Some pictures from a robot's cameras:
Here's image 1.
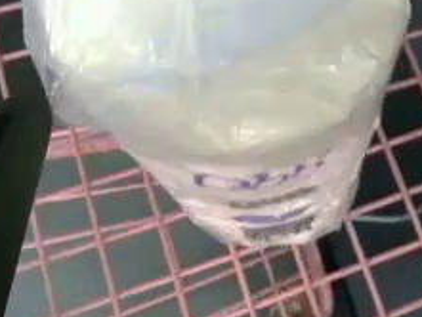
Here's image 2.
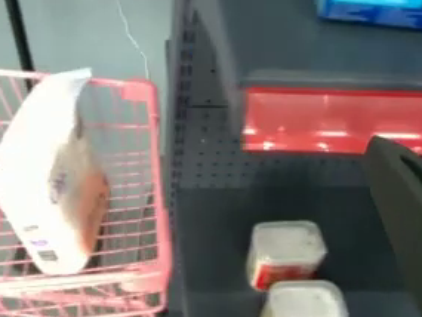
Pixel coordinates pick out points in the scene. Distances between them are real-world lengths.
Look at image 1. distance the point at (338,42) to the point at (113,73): 4.0cm
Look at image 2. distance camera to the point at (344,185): 84.8cm
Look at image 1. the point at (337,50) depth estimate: 11.0cm
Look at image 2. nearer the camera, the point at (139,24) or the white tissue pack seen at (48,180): The white tissue pack seen at (48,180)
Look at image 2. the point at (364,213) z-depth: 82.0cm
